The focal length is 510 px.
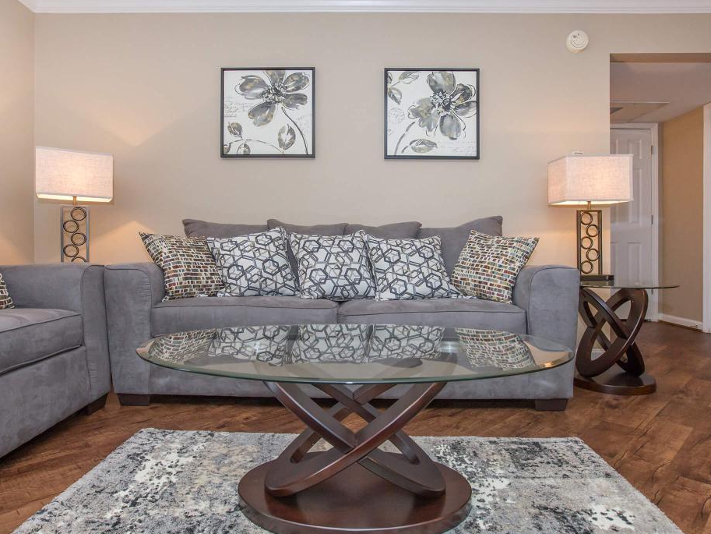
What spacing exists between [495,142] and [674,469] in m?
2.26

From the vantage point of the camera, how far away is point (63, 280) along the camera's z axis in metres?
2.07

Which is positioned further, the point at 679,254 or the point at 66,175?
the point at 679,254

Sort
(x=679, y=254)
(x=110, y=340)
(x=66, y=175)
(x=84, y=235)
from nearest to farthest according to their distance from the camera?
1. (x=110, y=340)
2. (x=66, y=175)
3. (x=84, y=235)
4. (x=679, y=254)

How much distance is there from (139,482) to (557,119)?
10.6 feet

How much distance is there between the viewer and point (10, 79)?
119 inches

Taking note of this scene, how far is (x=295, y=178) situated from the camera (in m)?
3.34

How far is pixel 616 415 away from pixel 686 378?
1.04 metres

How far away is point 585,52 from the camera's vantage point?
11.2 feet

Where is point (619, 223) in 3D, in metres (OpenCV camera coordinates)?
(2.82, -0.47, 5.59)

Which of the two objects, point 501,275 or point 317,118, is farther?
point 317,118

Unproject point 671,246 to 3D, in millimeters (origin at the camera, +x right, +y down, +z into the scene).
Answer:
(3197, -209, 5313)

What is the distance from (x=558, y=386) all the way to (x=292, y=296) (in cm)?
131

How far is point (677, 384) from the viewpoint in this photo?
2.85 m

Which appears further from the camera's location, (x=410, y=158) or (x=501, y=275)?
(x=410, y=158)

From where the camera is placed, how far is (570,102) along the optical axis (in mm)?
3427

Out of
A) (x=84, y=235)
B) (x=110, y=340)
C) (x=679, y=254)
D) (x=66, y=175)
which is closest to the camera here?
(x=110, y=340)

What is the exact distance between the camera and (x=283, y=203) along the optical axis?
334 centimetres

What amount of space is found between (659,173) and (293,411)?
5.55 m

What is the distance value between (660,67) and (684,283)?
7.32ft

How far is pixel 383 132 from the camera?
336 centimetres

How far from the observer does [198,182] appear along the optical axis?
3315mm

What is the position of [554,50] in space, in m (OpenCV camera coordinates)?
(1.32, -1.44, 3.41)
